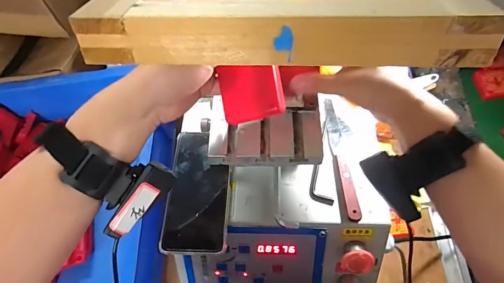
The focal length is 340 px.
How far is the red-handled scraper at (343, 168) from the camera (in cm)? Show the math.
Edge pixels: (325, 100), (353, 222)
True span across the line of sight: about 16.6 cm
Span in the image = sqrt((353 - 325)^2 + (222 - 100)^2) = 125 px
Distance = focal length * true span / span in the image = 340 * 16.6 / 125 = 45.2 cm
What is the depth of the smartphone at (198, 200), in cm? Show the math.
Edge pixels: (200, 132), (191, 253)
True span across the line of sight: about 15.6 cm
Span in the image = sqrt((200 - 191)^2 + (253 - 132)^2) = 121 px
Distance = focal length * true span / span in the image = 340 * 15.6 / 121 = 43.8 cm
